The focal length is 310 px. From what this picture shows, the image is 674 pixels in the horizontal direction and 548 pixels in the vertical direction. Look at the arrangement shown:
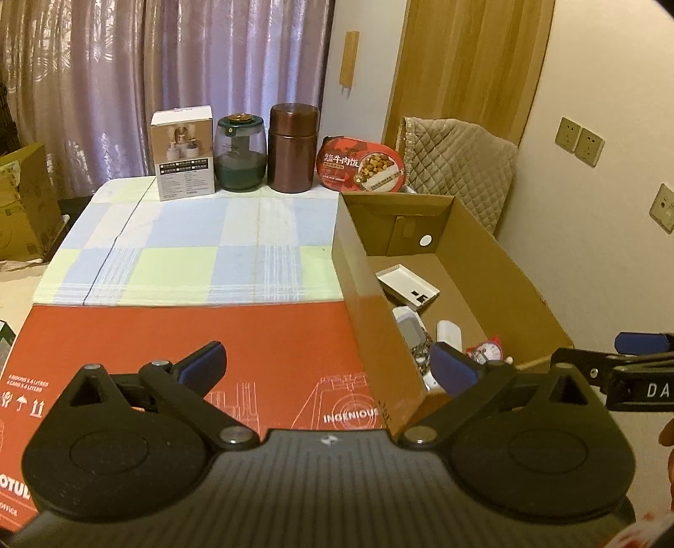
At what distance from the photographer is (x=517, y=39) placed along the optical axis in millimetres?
618

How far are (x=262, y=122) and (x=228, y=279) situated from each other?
371 mm

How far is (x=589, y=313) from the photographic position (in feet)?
2.180

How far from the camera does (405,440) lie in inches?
2.31

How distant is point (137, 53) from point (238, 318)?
56.65 inches

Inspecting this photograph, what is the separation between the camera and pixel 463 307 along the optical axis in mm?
498

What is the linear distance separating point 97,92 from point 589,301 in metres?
2.168

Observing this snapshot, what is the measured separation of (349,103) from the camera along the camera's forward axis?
1035mm

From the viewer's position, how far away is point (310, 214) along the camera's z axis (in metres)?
0.659

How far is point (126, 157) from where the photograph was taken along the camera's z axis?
134.8cm

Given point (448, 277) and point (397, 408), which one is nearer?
point (397, 408)

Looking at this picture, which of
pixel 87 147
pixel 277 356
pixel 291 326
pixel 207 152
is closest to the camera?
pixel 277 356

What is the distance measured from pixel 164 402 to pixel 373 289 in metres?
0.286

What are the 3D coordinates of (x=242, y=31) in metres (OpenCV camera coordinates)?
(-0.403, -1.089, 1.103)

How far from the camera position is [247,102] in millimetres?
1345

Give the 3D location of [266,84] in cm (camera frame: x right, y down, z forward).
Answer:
(-29.8, -87.2, 129.2)

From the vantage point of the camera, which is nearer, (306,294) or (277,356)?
(277,356)

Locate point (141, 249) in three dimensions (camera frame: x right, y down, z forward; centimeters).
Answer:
(-34.9, -3.7, 50.9)

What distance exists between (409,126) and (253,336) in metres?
0.625

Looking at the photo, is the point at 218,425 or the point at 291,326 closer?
the point at 218,425

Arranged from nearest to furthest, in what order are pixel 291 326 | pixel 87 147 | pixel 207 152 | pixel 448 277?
pixel 291 326 < pixel 448 277 < pixel 207 152 < pixel 87 147

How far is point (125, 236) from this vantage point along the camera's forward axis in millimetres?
529

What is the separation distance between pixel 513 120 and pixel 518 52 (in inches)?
9.24
